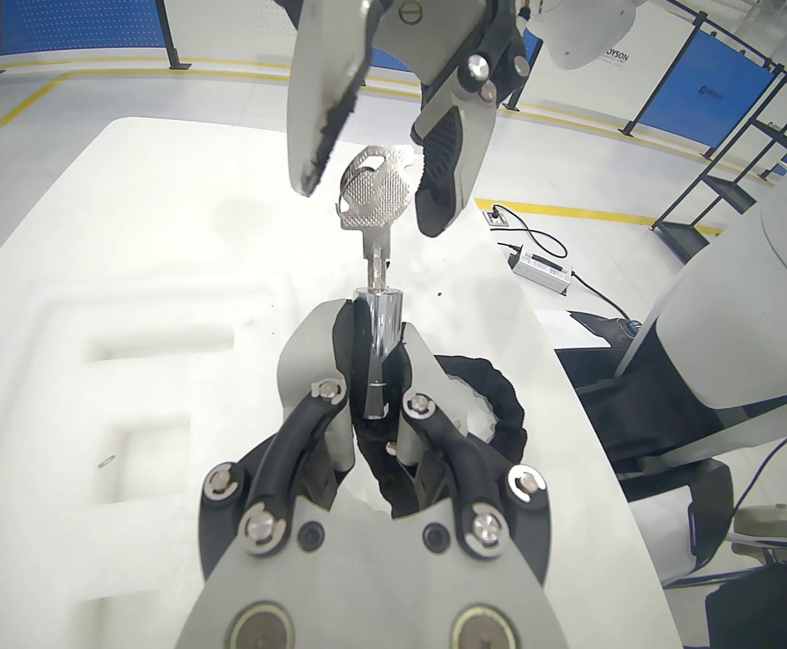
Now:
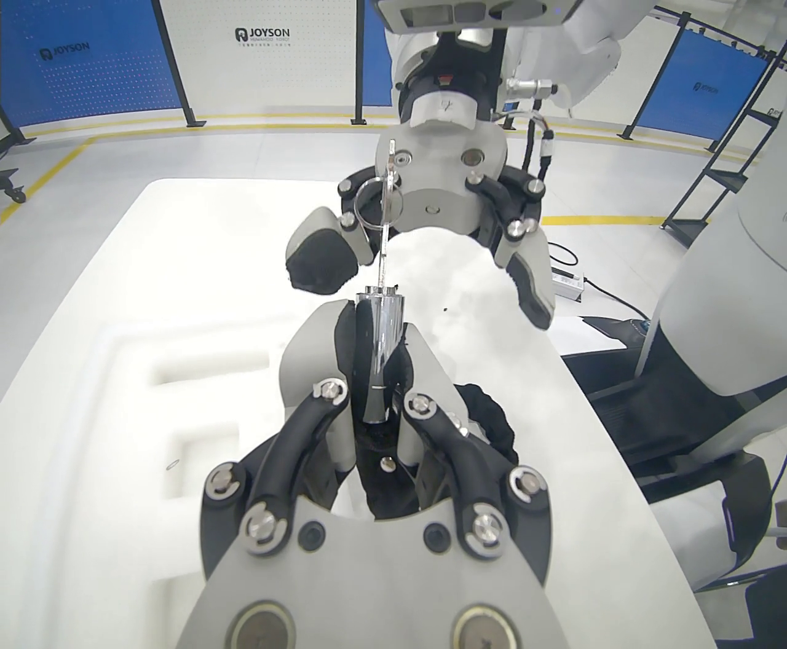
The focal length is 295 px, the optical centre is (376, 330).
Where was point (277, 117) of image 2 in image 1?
[269, 67]
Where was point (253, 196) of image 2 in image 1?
[231, 145]
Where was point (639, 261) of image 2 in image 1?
[626, 260]
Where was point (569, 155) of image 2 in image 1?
[568, 144]
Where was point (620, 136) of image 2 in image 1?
[621, 131]
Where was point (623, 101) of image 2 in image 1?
[628, 95]
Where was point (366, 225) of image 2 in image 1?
moved
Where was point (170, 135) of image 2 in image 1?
[151, 76]
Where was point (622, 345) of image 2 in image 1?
[607, 344]
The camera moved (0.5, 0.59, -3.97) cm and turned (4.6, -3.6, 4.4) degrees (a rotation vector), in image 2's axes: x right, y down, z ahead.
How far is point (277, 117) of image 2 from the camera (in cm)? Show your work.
In image 1: (269, 67)
Lens distortion: too large to triangulate
Estimated depth ≈ 254.7 cm
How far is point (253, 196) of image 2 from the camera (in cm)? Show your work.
In image 1: (231, 145)
Lens distortion: small
Without the rotation = (231, 145) rotated by (-4.6, 3.6, -4.4) degrees = (247, 191)
Disparity in x = 247 - 253 = -6 px, too small to triangulate
Estimated depth ≈ 52.3 cm
